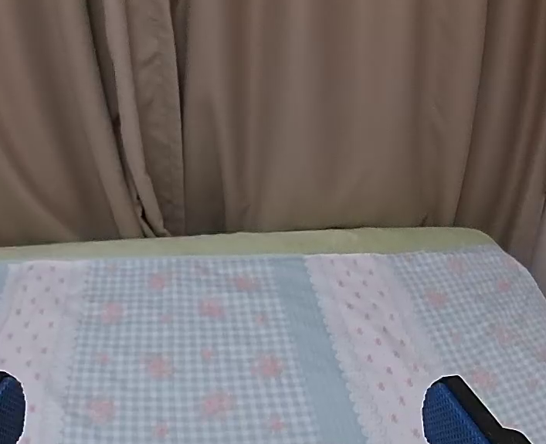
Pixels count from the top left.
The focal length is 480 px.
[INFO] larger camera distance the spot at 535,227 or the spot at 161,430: spot at 535,227
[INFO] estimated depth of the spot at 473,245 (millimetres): 1031
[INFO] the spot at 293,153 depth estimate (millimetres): 974
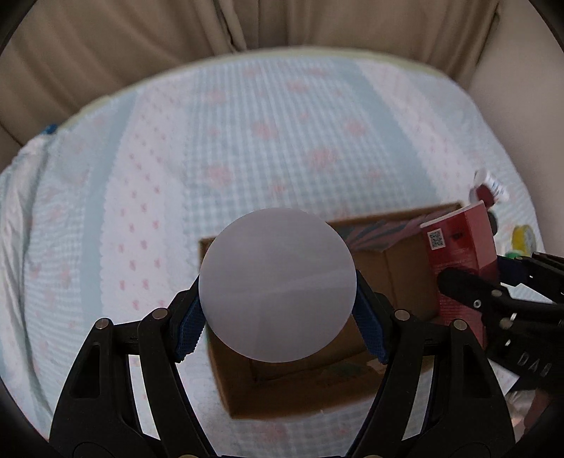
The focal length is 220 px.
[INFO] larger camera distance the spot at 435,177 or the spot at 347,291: spot at 435,177
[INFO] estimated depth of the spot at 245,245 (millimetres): 80
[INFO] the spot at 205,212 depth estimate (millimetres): 301
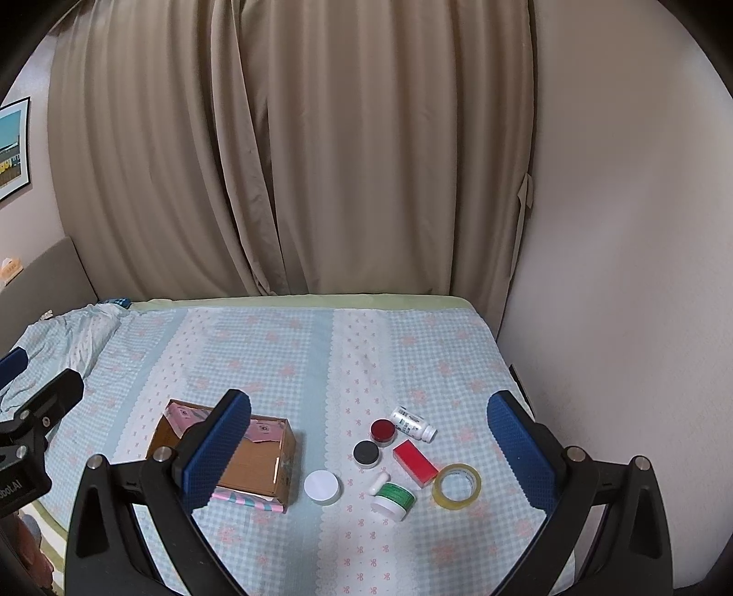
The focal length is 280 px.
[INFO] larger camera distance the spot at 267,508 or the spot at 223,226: spot at 223,226
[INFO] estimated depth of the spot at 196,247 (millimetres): 944
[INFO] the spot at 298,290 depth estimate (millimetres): 1161
